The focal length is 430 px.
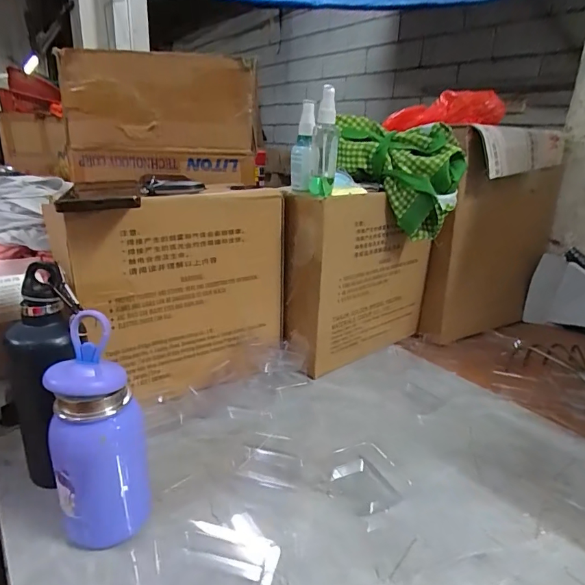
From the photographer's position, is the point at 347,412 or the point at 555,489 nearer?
the point at 555,489

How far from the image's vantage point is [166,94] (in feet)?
2.432

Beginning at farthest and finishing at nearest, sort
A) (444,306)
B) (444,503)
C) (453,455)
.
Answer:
(444,306) > (453,455) > (444,503)

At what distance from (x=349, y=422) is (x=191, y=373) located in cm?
22.7

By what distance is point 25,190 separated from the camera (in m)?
0.604

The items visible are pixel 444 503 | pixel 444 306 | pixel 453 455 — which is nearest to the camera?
pixel 444 503

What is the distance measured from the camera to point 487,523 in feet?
1.387

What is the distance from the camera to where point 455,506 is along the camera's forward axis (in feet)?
1.451

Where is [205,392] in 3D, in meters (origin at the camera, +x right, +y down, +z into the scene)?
(-0.123, 0.142, 0.617)

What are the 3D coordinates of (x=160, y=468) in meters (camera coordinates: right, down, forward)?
(-0.147, 0.197, 0.483)

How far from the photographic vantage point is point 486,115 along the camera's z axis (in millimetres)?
739

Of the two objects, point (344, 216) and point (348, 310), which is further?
point (348, 310)

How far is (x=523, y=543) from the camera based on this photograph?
0.403 metres

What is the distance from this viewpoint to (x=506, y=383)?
0.685m

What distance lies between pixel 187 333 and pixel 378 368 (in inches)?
12.13

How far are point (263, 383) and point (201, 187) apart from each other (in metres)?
0.293

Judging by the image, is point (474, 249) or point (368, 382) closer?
point (368, 382)

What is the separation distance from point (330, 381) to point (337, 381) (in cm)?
1.0

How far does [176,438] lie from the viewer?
53.3 cm

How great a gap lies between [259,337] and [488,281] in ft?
1.613

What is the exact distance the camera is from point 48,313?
0.412m

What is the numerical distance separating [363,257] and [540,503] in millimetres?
377

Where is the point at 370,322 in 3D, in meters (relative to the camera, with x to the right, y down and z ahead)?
(0.132, 0.051, 0.731)
